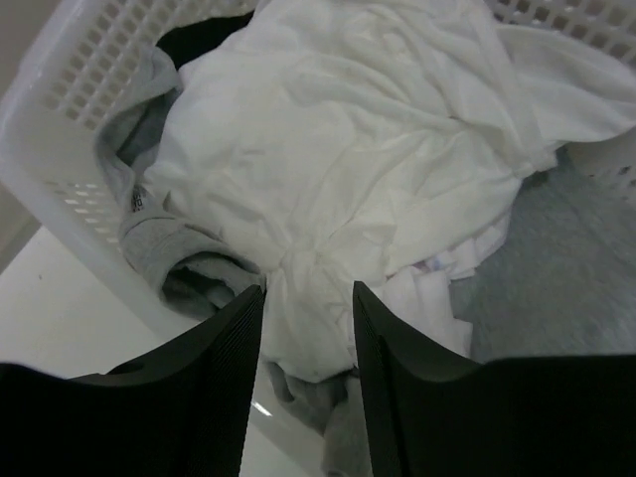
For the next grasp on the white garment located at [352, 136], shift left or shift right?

Right.

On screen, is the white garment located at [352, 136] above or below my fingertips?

Above.

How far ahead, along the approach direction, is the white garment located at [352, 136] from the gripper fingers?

About 0.105 m.

